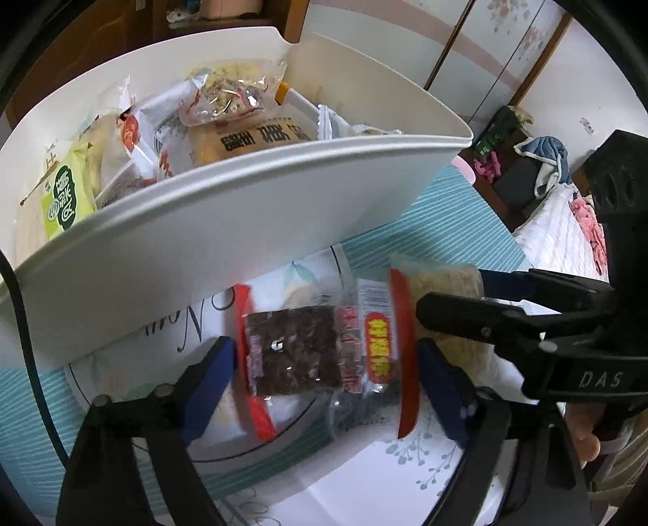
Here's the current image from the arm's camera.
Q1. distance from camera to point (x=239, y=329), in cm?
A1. 11.8 cm

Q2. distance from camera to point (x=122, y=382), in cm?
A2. 9.3 cm

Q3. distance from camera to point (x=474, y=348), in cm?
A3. 11.2 cm

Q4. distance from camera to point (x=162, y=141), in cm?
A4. 11.5 cm

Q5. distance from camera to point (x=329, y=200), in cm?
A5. 9.7 cm

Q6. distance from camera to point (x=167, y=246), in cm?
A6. 6.7 cm

